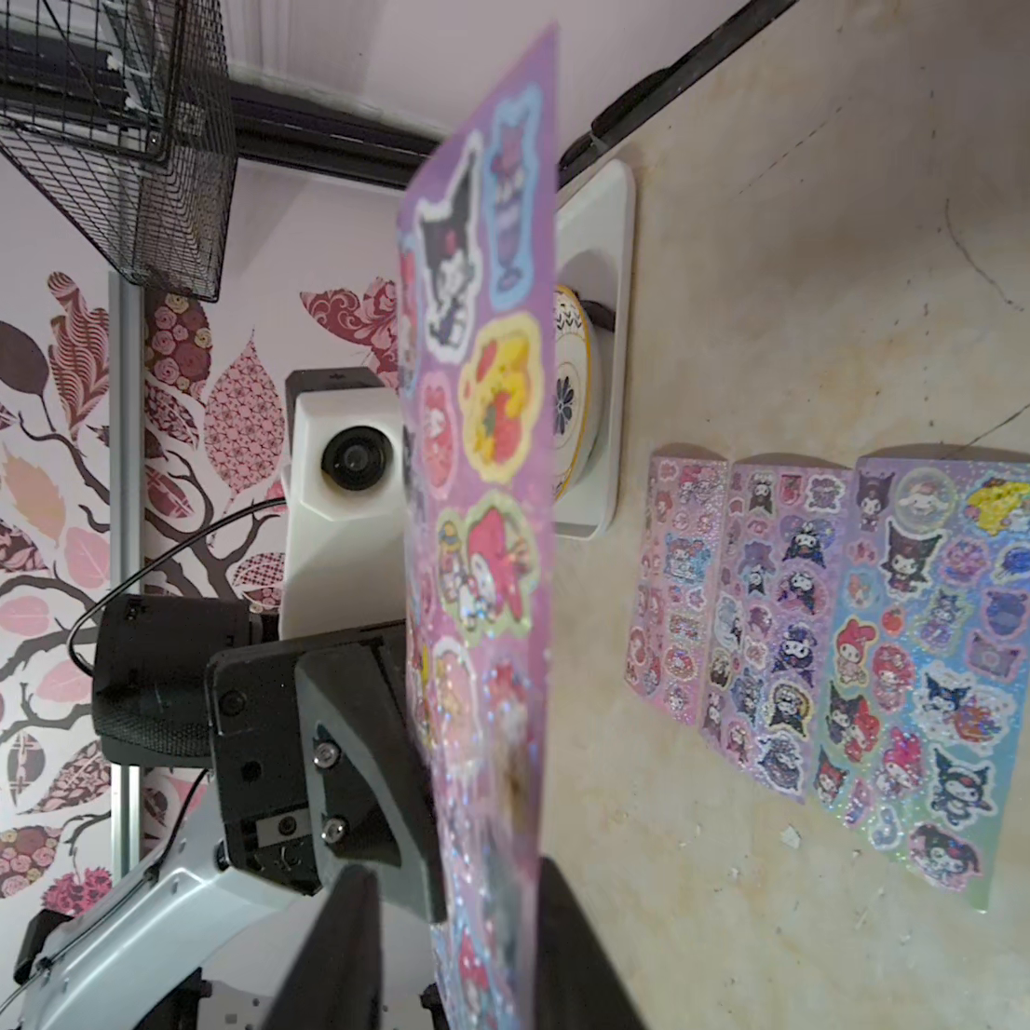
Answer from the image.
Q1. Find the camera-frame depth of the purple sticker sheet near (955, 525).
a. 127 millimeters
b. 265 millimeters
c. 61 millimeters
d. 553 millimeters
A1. b

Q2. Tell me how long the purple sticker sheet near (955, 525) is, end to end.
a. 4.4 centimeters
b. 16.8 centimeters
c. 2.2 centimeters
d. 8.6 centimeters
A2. b

